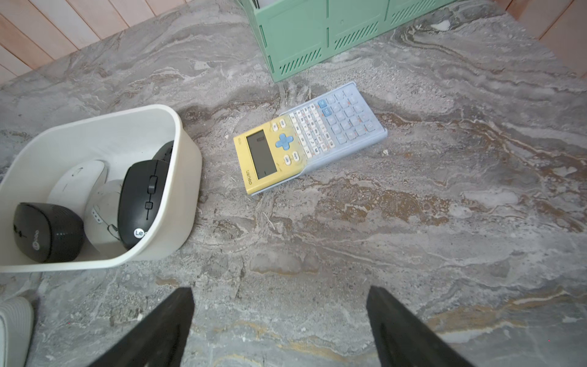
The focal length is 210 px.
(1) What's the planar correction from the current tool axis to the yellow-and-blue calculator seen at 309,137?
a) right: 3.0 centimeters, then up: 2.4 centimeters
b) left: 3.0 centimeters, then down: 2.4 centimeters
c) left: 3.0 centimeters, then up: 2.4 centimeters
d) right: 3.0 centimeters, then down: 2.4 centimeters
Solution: a
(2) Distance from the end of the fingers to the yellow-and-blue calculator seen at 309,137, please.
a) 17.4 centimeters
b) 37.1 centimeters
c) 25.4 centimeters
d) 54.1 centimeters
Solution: a
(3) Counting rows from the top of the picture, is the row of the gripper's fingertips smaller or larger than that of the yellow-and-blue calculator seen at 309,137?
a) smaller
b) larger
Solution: b
